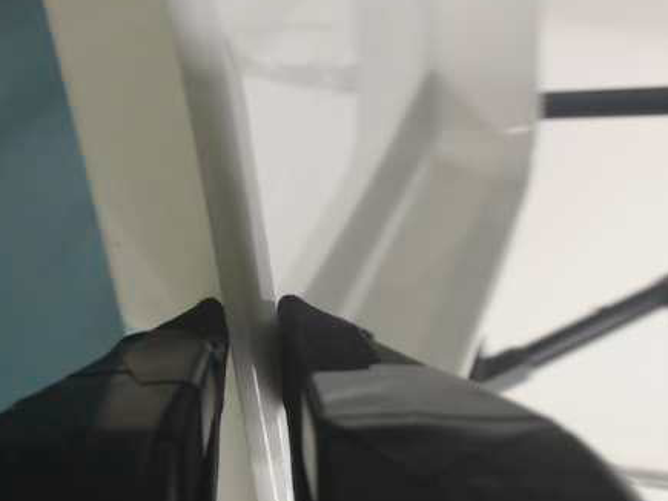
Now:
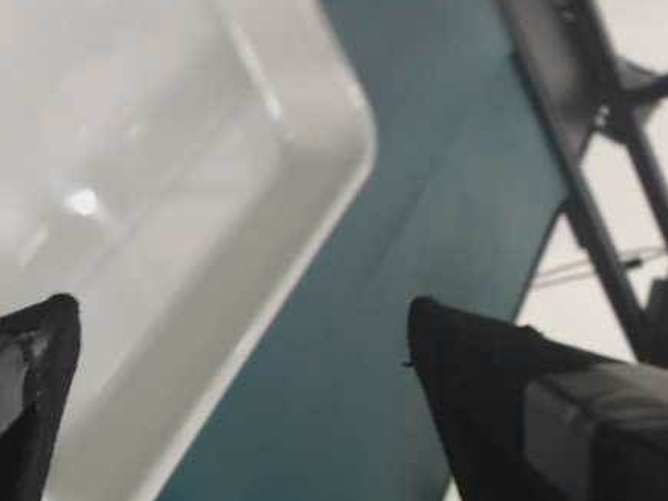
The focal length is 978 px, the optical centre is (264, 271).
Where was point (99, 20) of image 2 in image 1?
out of view
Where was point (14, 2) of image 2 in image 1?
out of view
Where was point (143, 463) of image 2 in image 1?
out of view
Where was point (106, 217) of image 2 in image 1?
out of view
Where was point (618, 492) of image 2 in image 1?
on the gripper
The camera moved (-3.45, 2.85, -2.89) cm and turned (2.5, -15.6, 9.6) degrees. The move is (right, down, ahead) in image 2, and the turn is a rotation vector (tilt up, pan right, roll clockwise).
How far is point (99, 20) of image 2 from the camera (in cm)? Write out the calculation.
Match in image 1: out of view, so can't triangulate
Estimated depth ≈ 44.2 cm
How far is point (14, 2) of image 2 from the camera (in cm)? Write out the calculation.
Match in image 1: out of view, so can't triangulate
Estimated depth ≈ 40.7 cm
